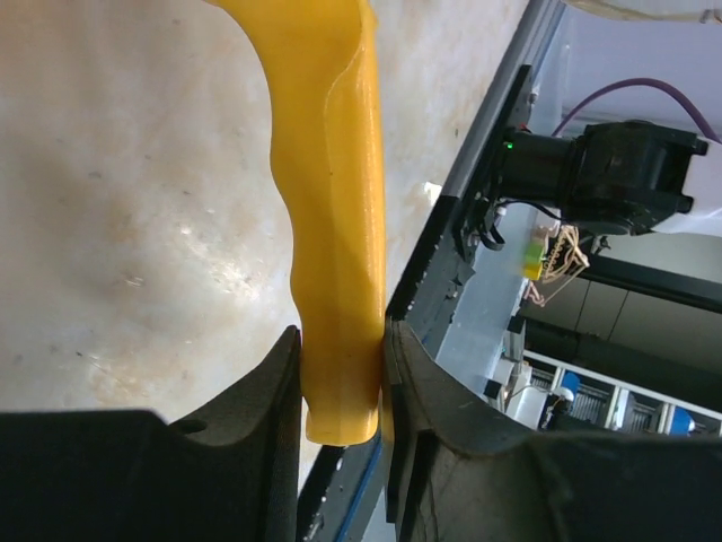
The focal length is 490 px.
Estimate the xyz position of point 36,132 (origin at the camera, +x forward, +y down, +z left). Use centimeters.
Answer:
(10.5, -3.1, 7.2)

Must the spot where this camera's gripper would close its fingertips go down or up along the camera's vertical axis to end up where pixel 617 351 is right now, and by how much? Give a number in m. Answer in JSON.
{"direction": "down", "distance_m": 0.674}

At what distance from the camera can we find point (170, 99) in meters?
0.134

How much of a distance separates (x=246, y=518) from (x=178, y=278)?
0.111m

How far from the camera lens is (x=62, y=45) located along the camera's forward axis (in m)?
0.105

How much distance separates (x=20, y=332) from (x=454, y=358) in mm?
476

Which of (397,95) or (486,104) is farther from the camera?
(486,104)

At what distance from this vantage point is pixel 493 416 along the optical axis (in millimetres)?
85

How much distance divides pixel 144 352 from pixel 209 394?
0.138ft

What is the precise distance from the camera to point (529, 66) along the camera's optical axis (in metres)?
0.480

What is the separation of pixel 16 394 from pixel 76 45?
84 millimetres

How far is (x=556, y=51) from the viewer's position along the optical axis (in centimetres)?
59.8

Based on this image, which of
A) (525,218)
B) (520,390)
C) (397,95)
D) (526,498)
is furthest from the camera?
(520,390)

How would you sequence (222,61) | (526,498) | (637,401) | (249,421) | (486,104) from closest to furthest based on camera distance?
(526,498) < (249,421) < (222,61) < (486,104) < (637,401)

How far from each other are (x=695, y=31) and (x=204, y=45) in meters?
0.685

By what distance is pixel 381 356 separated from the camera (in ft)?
0.419

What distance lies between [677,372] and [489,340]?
13.540 feet

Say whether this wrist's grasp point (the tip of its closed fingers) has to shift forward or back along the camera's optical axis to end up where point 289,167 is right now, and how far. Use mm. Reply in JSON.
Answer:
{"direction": "back", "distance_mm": 47}

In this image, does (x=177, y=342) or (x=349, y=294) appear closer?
(x=349, y=294)

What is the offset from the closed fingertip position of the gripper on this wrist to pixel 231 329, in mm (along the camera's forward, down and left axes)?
(38, 3, 46)

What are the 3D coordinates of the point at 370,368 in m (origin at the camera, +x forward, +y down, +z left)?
(0.126, 0.025, -0.002)

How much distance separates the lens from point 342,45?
0.092 metres

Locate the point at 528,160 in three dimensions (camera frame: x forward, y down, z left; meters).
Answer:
(0.432, -0.097, -0.147)

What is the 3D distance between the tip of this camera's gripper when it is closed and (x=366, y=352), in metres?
0.027

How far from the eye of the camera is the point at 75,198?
117 mm

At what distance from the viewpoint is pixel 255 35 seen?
9.2 cm

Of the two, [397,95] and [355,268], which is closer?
[355,268]
